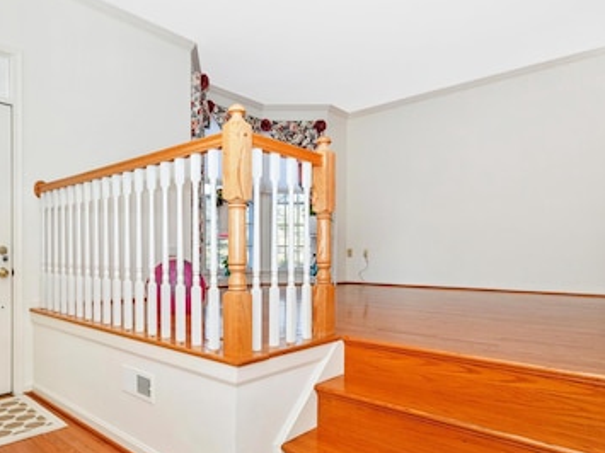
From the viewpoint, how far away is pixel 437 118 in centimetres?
528

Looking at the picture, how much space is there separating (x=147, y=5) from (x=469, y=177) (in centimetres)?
369

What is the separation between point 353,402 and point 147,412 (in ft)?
3.00

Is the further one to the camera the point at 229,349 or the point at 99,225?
the point at 99,225

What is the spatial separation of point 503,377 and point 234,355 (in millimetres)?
974

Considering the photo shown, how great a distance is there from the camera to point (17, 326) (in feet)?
8.41

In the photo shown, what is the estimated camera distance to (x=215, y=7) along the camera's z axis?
342 centimetres

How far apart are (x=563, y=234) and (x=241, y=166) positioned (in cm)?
398

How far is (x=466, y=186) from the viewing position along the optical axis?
5.05 m

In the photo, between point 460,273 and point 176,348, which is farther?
point 460,273

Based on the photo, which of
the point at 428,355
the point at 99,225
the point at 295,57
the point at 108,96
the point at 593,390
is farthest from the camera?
the point at 295,57

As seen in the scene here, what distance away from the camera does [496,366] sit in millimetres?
1610

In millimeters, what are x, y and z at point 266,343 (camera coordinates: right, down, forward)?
(-165, 507, 1781)

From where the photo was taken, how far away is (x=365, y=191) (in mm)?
5772

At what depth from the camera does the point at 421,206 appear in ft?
17.5

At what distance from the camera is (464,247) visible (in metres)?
5.03

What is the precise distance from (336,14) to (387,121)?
2.19m

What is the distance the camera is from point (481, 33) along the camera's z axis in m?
4.02

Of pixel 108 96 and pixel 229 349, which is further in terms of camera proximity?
pixel 108 96

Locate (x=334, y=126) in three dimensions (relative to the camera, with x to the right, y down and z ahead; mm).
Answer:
(370, -1277, 5750)

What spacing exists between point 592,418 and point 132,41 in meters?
3.72

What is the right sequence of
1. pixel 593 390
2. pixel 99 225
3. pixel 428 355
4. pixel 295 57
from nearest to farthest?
pixel 593 390, pixel 428 355, pixel 99 225, pixel 295 57

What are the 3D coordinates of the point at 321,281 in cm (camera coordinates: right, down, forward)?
(7, 27, 201)
